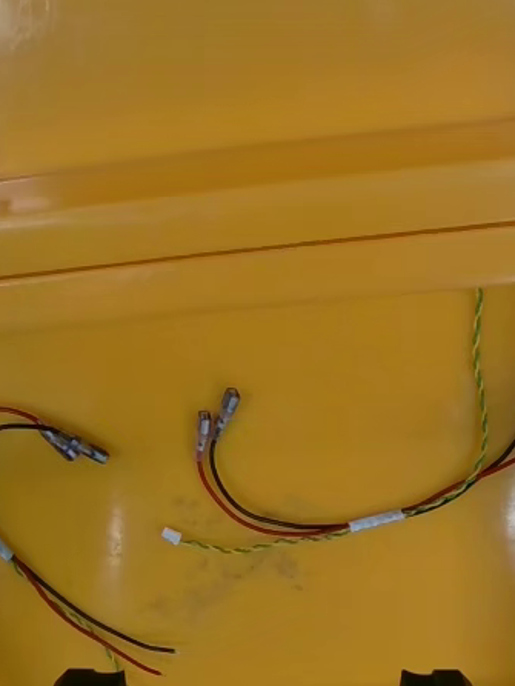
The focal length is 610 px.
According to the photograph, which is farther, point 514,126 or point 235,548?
point 235,548

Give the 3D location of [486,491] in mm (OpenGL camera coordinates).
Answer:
(98, -63, -253)

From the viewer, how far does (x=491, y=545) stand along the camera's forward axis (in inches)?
10.37

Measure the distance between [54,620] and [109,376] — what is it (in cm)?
13.8

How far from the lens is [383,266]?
0.509 feet

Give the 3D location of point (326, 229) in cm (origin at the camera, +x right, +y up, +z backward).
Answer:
(1.7, 2.8, -15.2)

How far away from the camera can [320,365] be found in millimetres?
234

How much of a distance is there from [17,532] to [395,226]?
0.214m

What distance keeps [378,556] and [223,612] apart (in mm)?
80

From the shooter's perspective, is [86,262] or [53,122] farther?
[53,122]

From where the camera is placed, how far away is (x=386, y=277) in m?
0.156

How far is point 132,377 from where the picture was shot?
237 millimetres

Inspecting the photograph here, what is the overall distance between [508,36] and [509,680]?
0.291 m

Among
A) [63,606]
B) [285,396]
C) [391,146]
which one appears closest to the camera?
[391,146]

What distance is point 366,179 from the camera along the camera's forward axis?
0.488ft

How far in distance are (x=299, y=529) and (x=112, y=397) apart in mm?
99

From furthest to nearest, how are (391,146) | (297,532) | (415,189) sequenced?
(297,532), (391,146), (415,189)

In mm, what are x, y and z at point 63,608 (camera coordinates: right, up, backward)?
(-93, -127, -282)

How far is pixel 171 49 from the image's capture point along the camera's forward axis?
0.197 meters

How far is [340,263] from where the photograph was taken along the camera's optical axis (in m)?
0.155

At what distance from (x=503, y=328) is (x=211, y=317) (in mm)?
109

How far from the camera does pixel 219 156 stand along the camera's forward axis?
0.205 m
